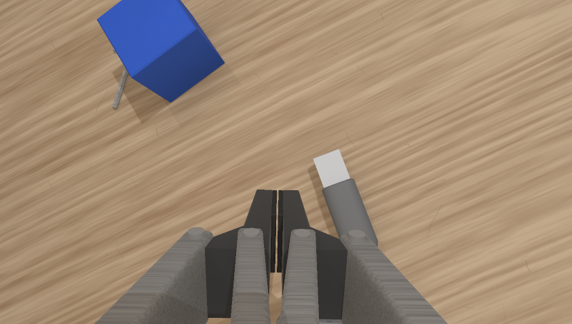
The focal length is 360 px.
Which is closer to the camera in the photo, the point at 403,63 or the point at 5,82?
the point at 403,63

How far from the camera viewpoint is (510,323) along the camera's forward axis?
17.5 centimetres

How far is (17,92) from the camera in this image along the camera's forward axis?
0.829ft

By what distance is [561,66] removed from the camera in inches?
7.43

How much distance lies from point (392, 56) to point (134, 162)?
172 mm

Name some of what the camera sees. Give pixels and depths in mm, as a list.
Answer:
- cube [160,45]: 186 mm
- hex key [120,87]: 234 mm
- plug [342,196]: 184 mm

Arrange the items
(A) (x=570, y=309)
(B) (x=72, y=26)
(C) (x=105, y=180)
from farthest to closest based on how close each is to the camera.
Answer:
(B) (x=72, y=26)
(C) (x=105, y=180)
(A) (x=570, y=309)

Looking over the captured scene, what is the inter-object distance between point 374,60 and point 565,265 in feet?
0.47

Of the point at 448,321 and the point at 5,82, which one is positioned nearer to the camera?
the point at 448,321

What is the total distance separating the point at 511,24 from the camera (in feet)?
0.65

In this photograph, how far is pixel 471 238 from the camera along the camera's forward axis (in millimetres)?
184

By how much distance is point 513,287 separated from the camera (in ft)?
0.58

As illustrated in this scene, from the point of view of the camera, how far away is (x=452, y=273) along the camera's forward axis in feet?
0.60

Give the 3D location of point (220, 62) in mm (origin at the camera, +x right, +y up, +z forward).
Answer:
(-41, 62, 222)

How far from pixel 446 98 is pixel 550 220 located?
8.0cm

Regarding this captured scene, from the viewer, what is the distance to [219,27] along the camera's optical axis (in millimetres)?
231

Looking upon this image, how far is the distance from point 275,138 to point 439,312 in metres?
0.13

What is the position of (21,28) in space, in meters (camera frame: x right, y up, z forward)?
(-0.195, 0.098, 0.261)
